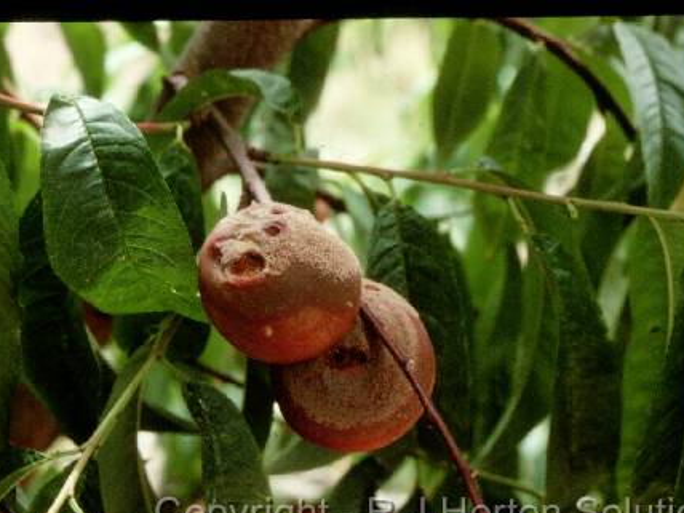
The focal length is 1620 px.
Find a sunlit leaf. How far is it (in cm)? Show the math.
Position in the image: (112, 214)
Endpoints: (58, 96), (157, 310)
Size in the image = √((157 - 58)² + (310 - 96)²) = 236 px
Actual size ≈ 7.8 cm
Distance = focal length × actual size / size in the image = 1620 × 7.8 / 236 = 53.5 cm
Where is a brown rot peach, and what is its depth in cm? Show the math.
Position in the image: (360, 381)
Endpoints: (304, 437), (421, 320)
Size in the image = √((421 - 304)² + (437 - 320)²) = 165 px
Actual size ≈ 5.6 cm
Distance = focal length × actual size / size in the image = 1620 × 5.6 / 165 = 55.0 cm
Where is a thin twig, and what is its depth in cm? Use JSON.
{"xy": [473, 184], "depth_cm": 63.9}
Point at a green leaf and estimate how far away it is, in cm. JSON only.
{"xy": [577, 377], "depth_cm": 63.1}
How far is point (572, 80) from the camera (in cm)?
79.9
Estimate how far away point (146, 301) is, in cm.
53.3
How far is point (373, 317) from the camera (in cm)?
54.2
